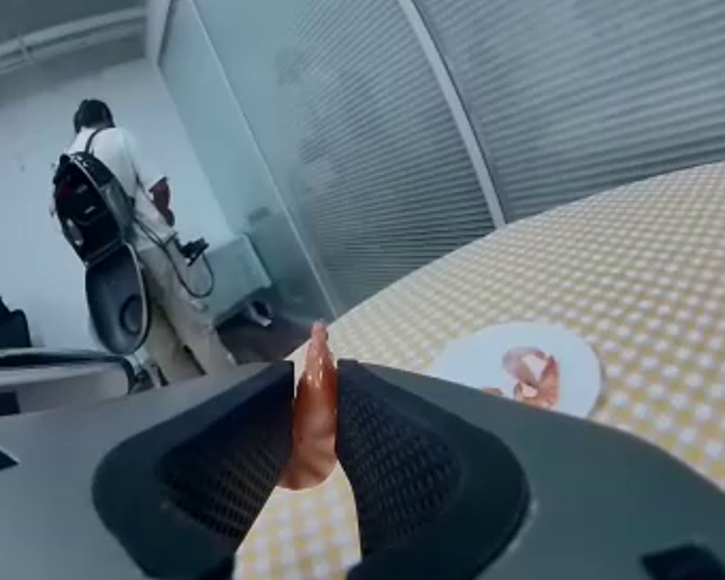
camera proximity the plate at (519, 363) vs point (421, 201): The plate at (519, 363).
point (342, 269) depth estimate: 59.6 inches.
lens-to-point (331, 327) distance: 20.7 inches.
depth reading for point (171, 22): 51.4 inches.
